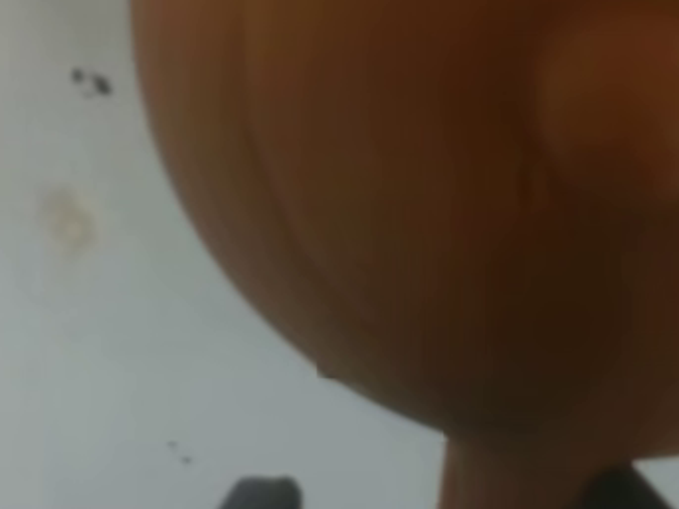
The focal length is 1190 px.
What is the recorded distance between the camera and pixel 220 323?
16.6 cm

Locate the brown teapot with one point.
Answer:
(539, 141)

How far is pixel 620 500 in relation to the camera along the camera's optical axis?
0.105 m

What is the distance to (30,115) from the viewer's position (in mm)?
160

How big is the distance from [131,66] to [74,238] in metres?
0.027

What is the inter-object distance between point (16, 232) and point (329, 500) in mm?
58

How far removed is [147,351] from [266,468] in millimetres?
24

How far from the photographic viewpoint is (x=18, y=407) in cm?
17.8

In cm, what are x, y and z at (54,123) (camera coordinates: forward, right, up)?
(16.0, -3.8, 1.7)

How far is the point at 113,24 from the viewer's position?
6.02 inches

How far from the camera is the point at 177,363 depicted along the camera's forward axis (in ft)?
0.558

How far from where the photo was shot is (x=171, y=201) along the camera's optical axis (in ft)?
0.526

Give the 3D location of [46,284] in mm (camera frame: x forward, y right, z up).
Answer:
(169, -41, -4)

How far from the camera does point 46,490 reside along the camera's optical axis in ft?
0.599
